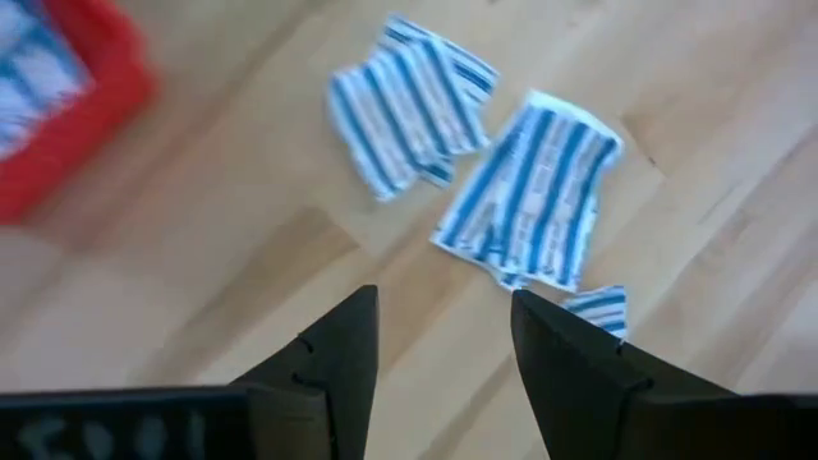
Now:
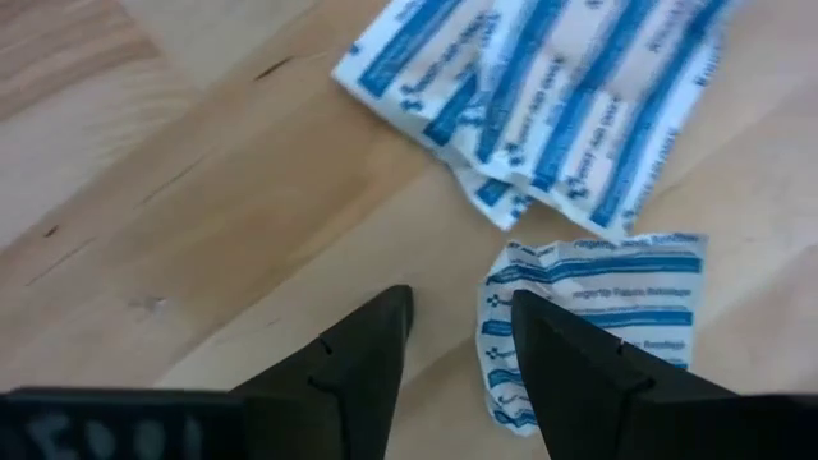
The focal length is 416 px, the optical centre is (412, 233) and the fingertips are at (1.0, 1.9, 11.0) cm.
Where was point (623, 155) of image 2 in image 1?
[567, 249]
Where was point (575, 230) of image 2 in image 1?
[554, 288]
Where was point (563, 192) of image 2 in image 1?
[542, 272]
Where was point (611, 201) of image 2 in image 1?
[566, 272]
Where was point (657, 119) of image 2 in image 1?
[579, 230]
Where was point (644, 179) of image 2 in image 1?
[579, 258]
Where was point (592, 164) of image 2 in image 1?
[553, 257]
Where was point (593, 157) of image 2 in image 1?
[553, 253]
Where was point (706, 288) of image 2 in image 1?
[630, 309]
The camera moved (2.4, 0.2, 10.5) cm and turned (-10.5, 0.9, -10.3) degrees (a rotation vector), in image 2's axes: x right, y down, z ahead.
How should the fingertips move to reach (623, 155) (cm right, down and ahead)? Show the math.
In image 1: (567, 249)
Lens distortion: small
Corrected for the turn = (567, 249) rotated by (10.5, -0.9, 10.3) degrees = (562, 200)
Parallax in x = 562 - 623 = -61 px
Pixels from centre = 562 - 412 = 150 px
Depth = (focal length · move right - pixels from centre · move ahead) / parallax = (416 · 2.4 - 150 · 10.5) / (-61) = (998.4 - 1575) / (-61) = -576.6 / (-61) = 9.5 cm
Right of the camera = (x - centre x) · depth / focal length = (623 - 412) · 9.5 / 416 = 4.8 cm
Down from the camera = (y - centre y) · depth / focal length = (155 - 233) · 9.5 / 416 = -1.8 cm
Offset = (right, down, depth) - fingertips = (4.8, -1.8, 9.5) - (1.0, 1.9, 11.0) = (3.8, -3.7, -1.5) cm
Would closing now pinch that exact spot? no
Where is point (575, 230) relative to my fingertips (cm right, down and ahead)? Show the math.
In image 1: (554, 288)
Lens distortion: small
Corrected for the turn = (554, 288) rotated by (10.5, -0.9, 10.3) degrees = (540, 235)
Parallax in x = 540 - 575 = -35 px
Pixels from centre = 540 - 412 = 128 px
Depth = (focal length · move right - pixels from centre · move ahead) / parallax = (416 · 2.4 - 128 · 10.5) / (-35) = (998.4 - 1344) / (-35) = -345.6 / (-35) = 9.9 cm
Right of the camera = (x - centre x) · depth / focal length = (575 - 412) · 9.9 / 416 = 3.9 cm
Down from the camera = (y - centre y) · depth / focal length = (230 - 233) · 9.9 / 416 = -0.1 cm
Offset = (right, down, depth) - fingertips = (3.9, -0.1, 9.9) - (1.0, 1.9, 11.0) = (2.9, -2.0, -1.1) cm
Would closing now pinch that exact spot? no
